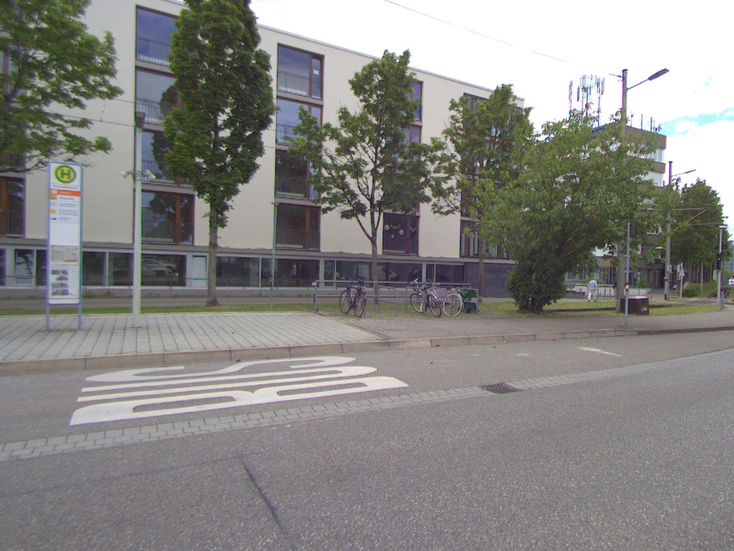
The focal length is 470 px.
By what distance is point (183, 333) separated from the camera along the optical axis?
30.1ft

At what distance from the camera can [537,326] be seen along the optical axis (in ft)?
38.3

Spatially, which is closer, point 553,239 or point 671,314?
point 553,239

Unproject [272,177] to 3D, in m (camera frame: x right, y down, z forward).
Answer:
(-4.93, -4.99, 25.65)

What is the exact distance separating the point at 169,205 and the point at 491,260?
763 inches

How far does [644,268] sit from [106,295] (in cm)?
6620

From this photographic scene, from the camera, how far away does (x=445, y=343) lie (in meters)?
9.80

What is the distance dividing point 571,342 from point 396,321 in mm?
4137

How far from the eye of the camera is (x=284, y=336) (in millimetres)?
9175

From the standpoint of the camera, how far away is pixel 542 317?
13768 mm

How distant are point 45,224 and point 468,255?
23.8 meters

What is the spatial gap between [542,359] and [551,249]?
28.5ft

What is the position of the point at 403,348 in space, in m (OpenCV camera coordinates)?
(0.72, 1.36, 9.20)

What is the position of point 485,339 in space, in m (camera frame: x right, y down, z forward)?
(2.62, 1.36, 10.26)

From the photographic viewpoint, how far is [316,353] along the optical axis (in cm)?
847

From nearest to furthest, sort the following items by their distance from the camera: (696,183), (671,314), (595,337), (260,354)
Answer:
1. (260,354)
2. (595,337)
3. (671,314)
4. (696,183)

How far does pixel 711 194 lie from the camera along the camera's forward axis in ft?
182

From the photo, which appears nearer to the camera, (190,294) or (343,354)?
(343,354)

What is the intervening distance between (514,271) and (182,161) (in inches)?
473

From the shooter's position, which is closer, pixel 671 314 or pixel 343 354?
pixel 343 354

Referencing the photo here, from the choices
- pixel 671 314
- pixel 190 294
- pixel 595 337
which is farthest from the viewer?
pixel 190 294

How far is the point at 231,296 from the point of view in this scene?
21.6 metres

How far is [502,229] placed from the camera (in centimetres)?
1346
